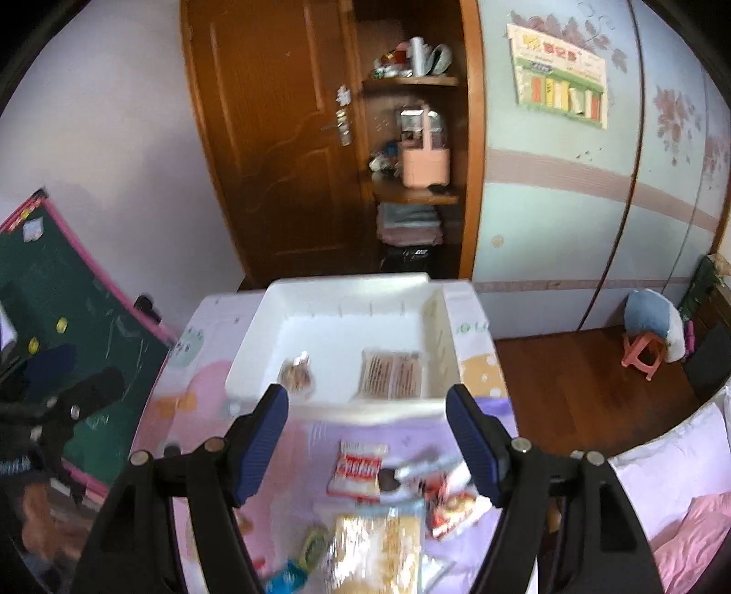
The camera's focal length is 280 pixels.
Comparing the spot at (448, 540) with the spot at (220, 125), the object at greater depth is the spot at (220, 125).
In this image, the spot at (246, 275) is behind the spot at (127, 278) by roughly 1018 mm.
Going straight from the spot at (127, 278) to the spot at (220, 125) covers 953 mm.
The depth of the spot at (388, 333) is 502 mm.
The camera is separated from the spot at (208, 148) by 1177 mm.
